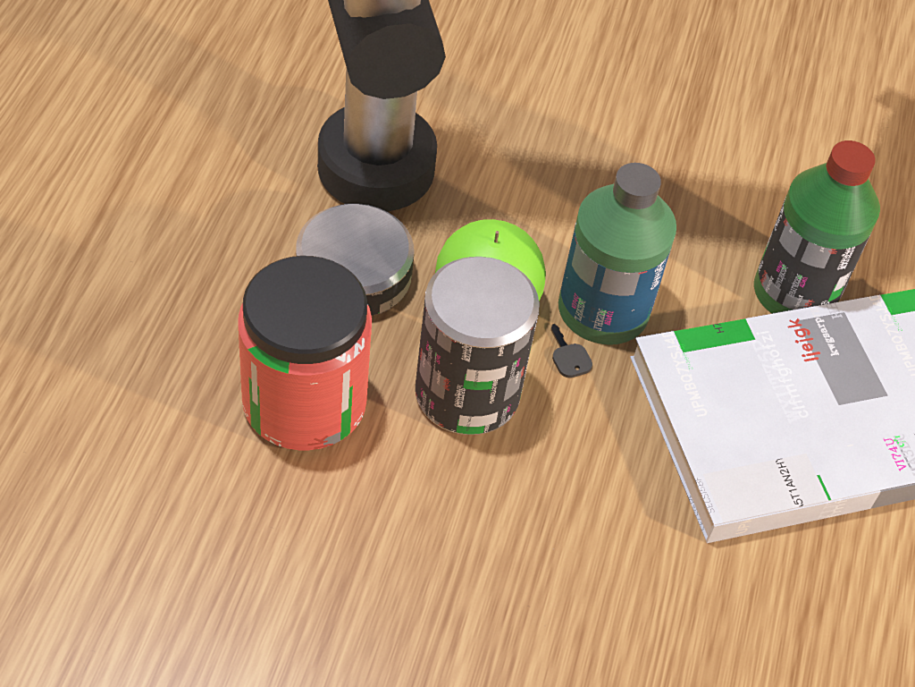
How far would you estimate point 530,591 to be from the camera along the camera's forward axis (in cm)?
96.8

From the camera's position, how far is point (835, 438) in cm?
103.1

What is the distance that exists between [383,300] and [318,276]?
4.71 inches

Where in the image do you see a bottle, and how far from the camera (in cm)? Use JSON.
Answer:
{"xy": [819, 232], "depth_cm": 103.9}

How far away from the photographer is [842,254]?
1.054m

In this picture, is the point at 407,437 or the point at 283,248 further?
the point at 283,248

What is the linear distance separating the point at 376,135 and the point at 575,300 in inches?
7.51

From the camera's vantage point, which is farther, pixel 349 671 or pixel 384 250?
pixel 384 250

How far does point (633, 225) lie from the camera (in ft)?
3.303

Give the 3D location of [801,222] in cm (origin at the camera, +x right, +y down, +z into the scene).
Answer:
(23.9, -8.4, 104.4)

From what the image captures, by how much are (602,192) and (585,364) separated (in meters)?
0.128

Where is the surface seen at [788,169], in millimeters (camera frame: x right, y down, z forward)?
(266, -140, 1212)

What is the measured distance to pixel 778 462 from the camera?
1015 mm

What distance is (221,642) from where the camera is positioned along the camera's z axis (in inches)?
36.57

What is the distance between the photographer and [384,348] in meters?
1.072

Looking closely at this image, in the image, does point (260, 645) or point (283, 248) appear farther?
point (283, 248)

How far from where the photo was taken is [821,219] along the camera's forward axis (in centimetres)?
103.5

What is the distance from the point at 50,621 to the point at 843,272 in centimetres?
58.9
